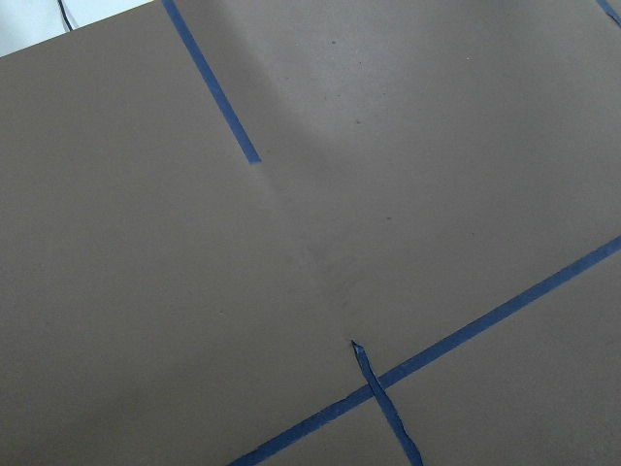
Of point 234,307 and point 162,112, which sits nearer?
point 234,307

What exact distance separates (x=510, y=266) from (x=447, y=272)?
0.178 feet

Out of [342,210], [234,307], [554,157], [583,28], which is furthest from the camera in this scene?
[583,28]

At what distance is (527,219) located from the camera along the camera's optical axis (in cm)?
38.9

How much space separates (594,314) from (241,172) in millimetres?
316

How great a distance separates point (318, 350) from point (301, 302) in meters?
0.040

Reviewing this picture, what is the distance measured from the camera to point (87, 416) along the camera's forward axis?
32.5 centimetres

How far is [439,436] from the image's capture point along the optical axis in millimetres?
335

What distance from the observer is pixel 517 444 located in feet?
1.106

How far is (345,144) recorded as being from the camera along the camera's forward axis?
15.75 inches

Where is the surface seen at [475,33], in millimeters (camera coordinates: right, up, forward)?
(162, 198, 442)

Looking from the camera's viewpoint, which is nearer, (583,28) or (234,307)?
(234,307)

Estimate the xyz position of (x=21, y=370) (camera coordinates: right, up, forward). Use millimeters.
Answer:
(-213, -99, 331)

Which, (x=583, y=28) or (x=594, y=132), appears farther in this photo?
(x=583, y=28)

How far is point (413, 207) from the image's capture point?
15.22 inches

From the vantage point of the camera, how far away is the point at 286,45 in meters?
0.426

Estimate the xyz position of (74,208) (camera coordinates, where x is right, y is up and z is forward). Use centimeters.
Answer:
(-19.4, 2.2, 36.9)

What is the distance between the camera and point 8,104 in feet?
1.283

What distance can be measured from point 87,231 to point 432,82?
331 millimetres

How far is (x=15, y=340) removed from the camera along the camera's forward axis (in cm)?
33.7

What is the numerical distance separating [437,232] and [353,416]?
0.535 ft

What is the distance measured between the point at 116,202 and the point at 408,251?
0.245 m

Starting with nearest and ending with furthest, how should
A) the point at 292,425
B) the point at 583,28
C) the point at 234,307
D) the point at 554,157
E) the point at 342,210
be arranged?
the point at 292,425 < the point at 234,307 < the point at 342,210 < the point at 554,157 < the point at 583,28
